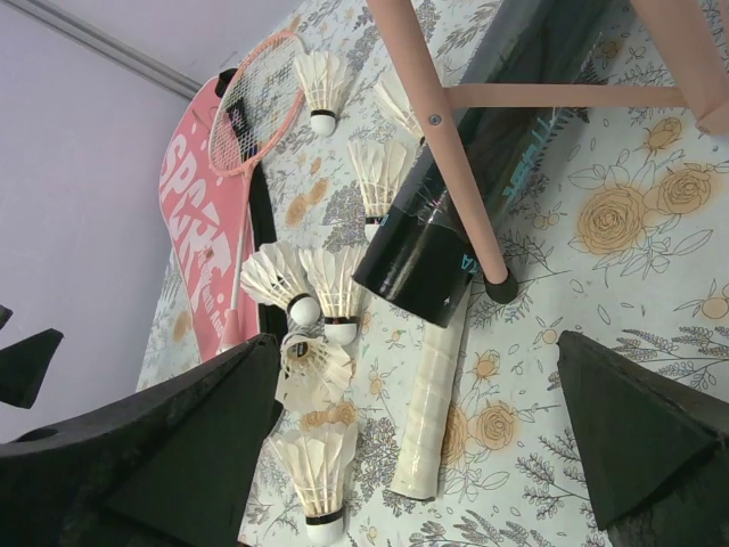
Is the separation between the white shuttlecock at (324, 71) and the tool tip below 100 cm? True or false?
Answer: true
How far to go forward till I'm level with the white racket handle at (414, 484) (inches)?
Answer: 0.6 in
